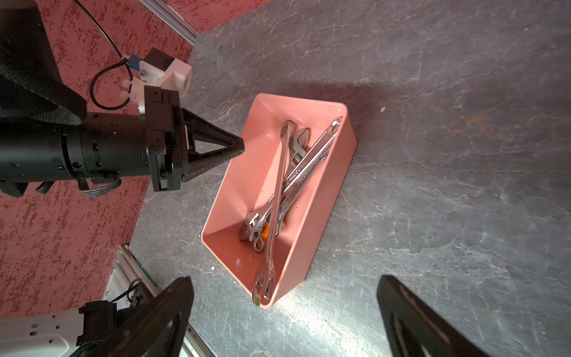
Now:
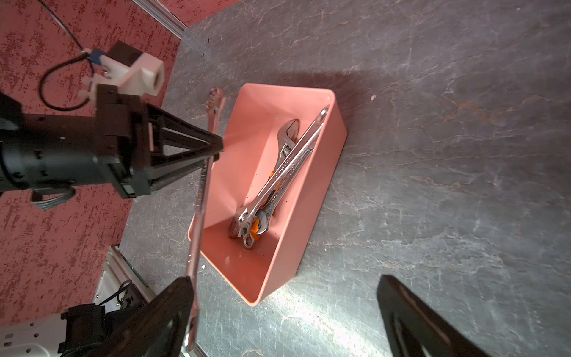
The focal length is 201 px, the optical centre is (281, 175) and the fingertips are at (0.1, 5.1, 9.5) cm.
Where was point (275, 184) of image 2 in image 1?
[286, 190]
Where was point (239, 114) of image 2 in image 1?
[252, 121]
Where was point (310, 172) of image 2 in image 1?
[323, 180]
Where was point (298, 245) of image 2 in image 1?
[308, 250]
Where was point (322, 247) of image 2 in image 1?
[330, 253]
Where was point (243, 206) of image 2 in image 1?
[253, 211]
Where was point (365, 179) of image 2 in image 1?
[373, 188]
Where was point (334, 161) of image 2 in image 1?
[344, 170]
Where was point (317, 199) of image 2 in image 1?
[327, 206]
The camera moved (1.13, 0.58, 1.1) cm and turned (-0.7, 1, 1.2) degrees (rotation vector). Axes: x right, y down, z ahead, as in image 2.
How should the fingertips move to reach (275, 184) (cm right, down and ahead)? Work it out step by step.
In image 1: (286, 190)
Lens distortion: small
Without the rotation = (286, 190) rotated by (0.7, -1, -1.2) degrees = (283, 187)
Parallax in x = 283 − 275 = 8 px, too small to triangulate
Estimated depth ≈ 27.8 cm
Right of the camera ≈ -0.9 cm
Down from the camera ≈ 1.1 cm
From the fingertips = (right, down, depth) − fingertips = (-0.9, 1.1, 27.8) − (0.1, 5.1, 9.5) = (-1.0, -4.0, 18.3) cm
Between the fingers? no
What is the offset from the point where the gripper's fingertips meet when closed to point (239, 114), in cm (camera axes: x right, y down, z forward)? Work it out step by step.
In image 1: (252, 121)
Lens distortion: small
Without the rotation = (252, 121) rotated by (0.7, -1, -1.2) degrees = (247, 119)
Parallax in x = 247 − 239 = 8 px, too small to triangulate
Estimated depth ≈ 31.1 cm
Right of the camera ≈ -6.5 cm
Down from the camera ≈ -8.8 cm
From the fingertips = (right, down, depth) − fingertips = (-6.5, -8.8, 31.1) − (0.1, 5.1, 9.5) = (-6.6, -13.9, 21.6) cm
Between the fingers? no
